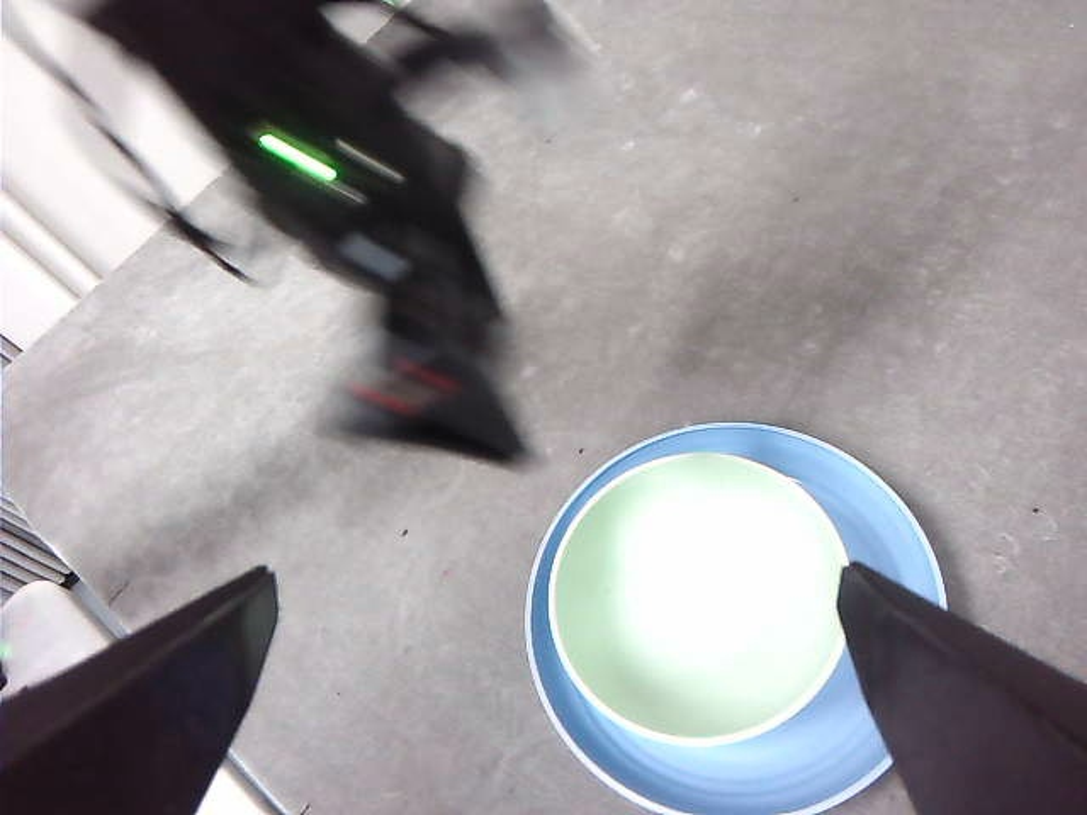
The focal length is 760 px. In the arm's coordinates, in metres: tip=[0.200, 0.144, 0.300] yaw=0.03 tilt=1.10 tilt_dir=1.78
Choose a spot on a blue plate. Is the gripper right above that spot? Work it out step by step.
Blue plate: pixel (817, 759)
Going straight down, the gripper lands: below the image
Gap right in the image ≈ 0.028 m
Gap up in the image ≈ 0.041 m
Image right, in the arm's axes = (cos(yaw), sin(yaw)) = (cos(0.03), sin(0.03)) = (1.000, 0.030)
Image up, in the arm's axes = (-sin(yaw), cos(yaw)) = (-0.030, 1.000)
Move = gap right × image right + gap up × image up = 0.028 × (1.000, 0.030) + 0.041 × (-0.030, 1.000) = (0.027, 0.042) m
New position = tip + move = (0.200, 0.144) + (0.027, 0.042) = (0.227, 0.186) m
Distance to move = √(0.027² + 0.042²) = 0.050 m
Lined up (within 0.02 m)? 0.050 ≥ 0.02, so no
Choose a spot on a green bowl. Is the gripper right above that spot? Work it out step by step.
Green bowl: pixel (697, 629)
Going straight down, the gripper lands: below the image
Gap right in the image ≈ -0.014 m
Gap up in the image ≈ 0.098 m
Image right, in the arm's axes = (cos(yaw), sin(yaw)) = (cos(0.03), sin(0.03)) = (1.000, 0.030)
Image up, in the arm's axes = (-sin(yaw), cos(yaw)) = (-0.030, 1.000)
Move = gap right × image right + gap up × image up = -0.014 × (1.000, 0.030) + 0.098 × (-0.030, 1.000) = (-0.017, 0.098) m
New position = tip + move = (0.200, 0.144) + (-0.017, 0.098) = (0.183, 0.242) m
Distance to move = √((-0.017)² + 0.098²) = 0.099 m
Lined up (within 0.02 m)? 0.099 ≥ 0.02, so no
